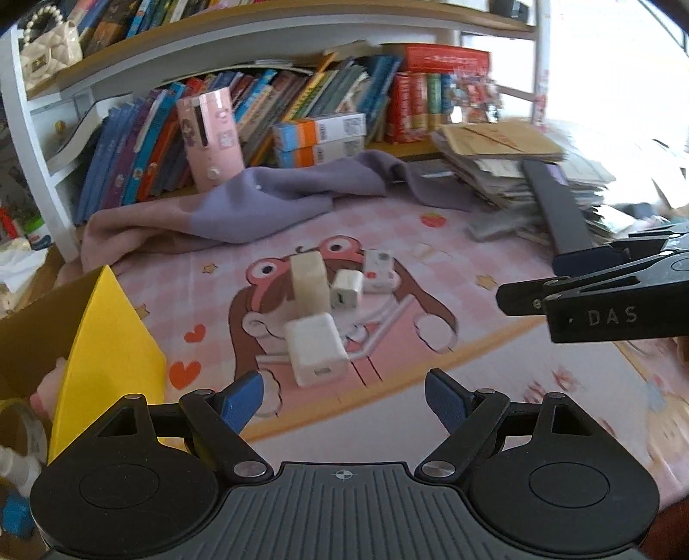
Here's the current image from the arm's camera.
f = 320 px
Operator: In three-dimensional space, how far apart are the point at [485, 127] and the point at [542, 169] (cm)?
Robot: 13.9 centimeters
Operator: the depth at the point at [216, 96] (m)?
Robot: 0.360 meters
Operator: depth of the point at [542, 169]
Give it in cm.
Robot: 36.6 centimeters
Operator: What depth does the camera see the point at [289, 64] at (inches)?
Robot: 16.8 inches
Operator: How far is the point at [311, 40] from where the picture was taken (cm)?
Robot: 50.5 centimeters
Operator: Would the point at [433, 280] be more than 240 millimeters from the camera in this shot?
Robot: yes
